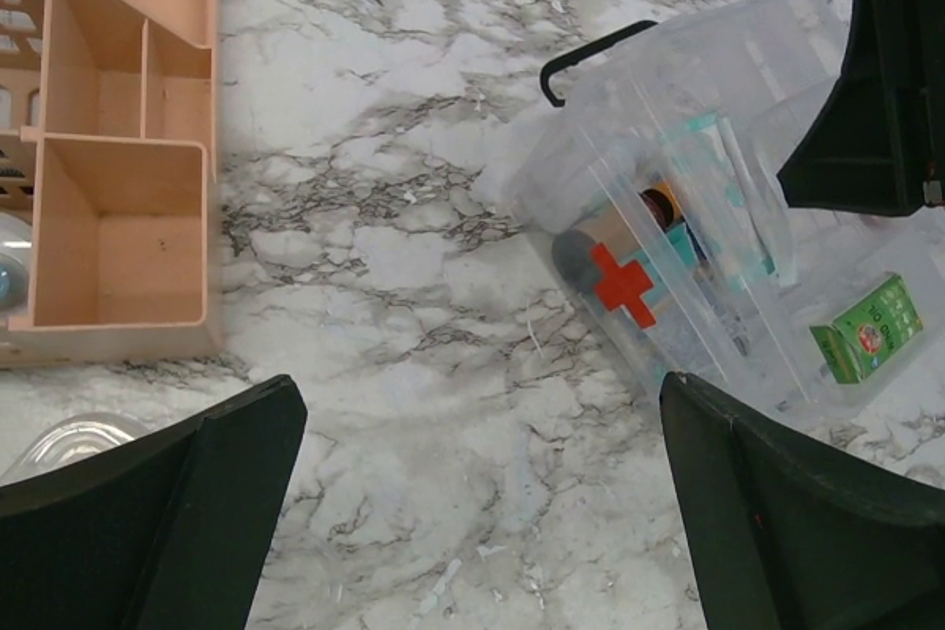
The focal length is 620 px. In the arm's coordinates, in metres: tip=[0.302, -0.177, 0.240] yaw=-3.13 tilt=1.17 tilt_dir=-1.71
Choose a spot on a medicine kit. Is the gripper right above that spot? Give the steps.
Medicine kit: pixel (699, 199)
Going straight down, the gripper lands at: (364, 441)
Error right in the picture: about 0.147 m
Error up in the picture: about 0.116 m
Picture right, in the arm's axes = (cos(yaw), sin(yaw)) = (cos(-3.13), sin(-3.13)) = (-1.000, -0.012)
Picture up, in the arm's axes = (-sin(yaw), cos(yaw)) = (0.012, -1.000)
Move = error right * picture right + error up * picture up = 0.147 * (-1.000, -0.012) + 0.116 * (0.012, -1.000) = (-0.146, -0.118) m
Goal = tip + move = (0.302, -0.177) + (-0.146, -0.118) = (0.156, -0.295) m
Length of the move = sqrt((-0.146)^2 + (-0.118)^2) = 0.188 m
Lined up (within 0.02 m)? 0.188 >= 0.02, so no
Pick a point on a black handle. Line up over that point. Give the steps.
Black handle: pixel (593, 49)
Going straight down, the gripper lands at: (364, 441)
Error right in the picture: about 0.111 m
Error up in the picture: about 0.226 m
Picture right, in the arm's axes = (cos(yaw), sin(yaw)) = (cos(-3.13), sin(-3.13)) = (-1.000, -0.012)
Picture up, in the arm's axes = (-sin(yaw), cos(yaw)) = (0.012, -1.000)
Move = error right * picture right + error up * picture up = 0.111 * (-1.000, -0.012) + 0.226 * (0.012, -1.000) = (-0.108, -0.227) m
Goal = tip + move = (0.302, -0.177) + (-0.108, -0.227) = (0.194, -0.404) m
Length of the move = sqrt((-0.108)^2 + (-0.227)^2) = 0.251 m
Lined up before moving (within 0.02 m)? 0.251 >= 0.02, so no
